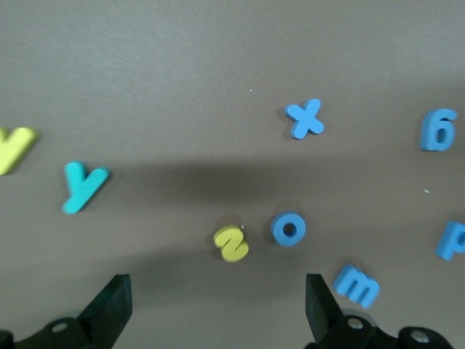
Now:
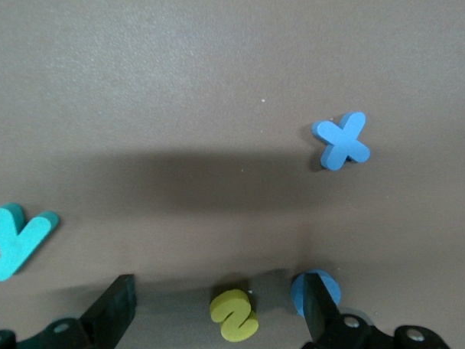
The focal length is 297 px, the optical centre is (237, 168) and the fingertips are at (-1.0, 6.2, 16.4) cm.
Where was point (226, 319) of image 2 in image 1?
[226, 244]
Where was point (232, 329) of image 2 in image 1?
[230, 252]
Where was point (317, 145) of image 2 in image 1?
[288, 122]
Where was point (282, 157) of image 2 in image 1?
[264, 130]
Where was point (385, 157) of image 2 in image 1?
[334, 130]
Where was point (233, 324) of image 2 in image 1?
[231, 248]
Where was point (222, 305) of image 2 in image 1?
[223, 234]
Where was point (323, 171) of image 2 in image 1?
[293, 140]
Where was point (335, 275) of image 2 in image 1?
[302, 215]
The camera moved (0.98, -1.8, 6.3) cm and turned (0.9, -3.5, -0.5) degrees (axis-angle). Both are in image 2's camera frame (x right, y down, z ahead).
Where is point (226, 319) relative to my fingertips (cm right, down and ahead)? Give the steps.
Match in image 1: (226, 244)
Lens distortion: small
Without the rotation = (226, 244) rotated by (-0.9, 3.5, 0.5) degrees = (243, 249)
Disparity in y = 249 − 319 = -70 px
Pixels from centre = 249 − 168 = 81 px
Depth = (focal length × move down − pixels from centre × move ahead) / disparity = (297 × (-1.8) − 81 × 6.3) / (-70) = (-534.6 − 510.3) / (-70) = -1044.9 / (-70) = 14.9 cm
Right of the camera = (x − centre x) × depth / focal length = (226 − 237) × 14.9 / 297 = -0.6 cm
Down from the camera = (y − centre y) × depth / focal length = (319 − 168) × 14.9 / 297 = 7.6 cm
Offset = (right, down, depth) − fingertips = (-0.6, 7.6, 14.9) − (-1.0, 6.2, 16.4) = (0.4, 1.4, -1.5) cm
Would the fingertips close on that exact spot? maybe
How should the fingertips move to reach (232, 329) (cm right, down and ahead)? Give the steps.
Match in image 1: (230, 252)
Lens distortion: small
Without the rotation = (230, 252) rotated by (-0.9, 3.5, 0.5) degrees = (247, 257)
Disparity in y = 257 − 329 = -72 px
Pixels from centre = 257 − 168 = 89 px
Depth = (focal length × move down − pixels from centre × move ahead) / disparity = (297 × (-1.8) − 89 × 6.3) / (-72) = (-534.6 − 560.7) / (-72) = -1095.3 / (-72) = 15.2 cm
Right of the camera = (x − centre x) × depth / focal length = (232 − 237) × 15.2 / 297 = -0.3 cm
Down from the camera = (y − centre y) × depth / focal length = (329 − 168) × 15.2 / 297 = 8.2 cm
Offset = (right, down, depth) − fingertips = (-0.3, 8.2, 15.2) − (-1.0, 6.2, 16.4) = (0.7, 2.0, -1.2) cm
Would the fingertips close on that exact spot? no
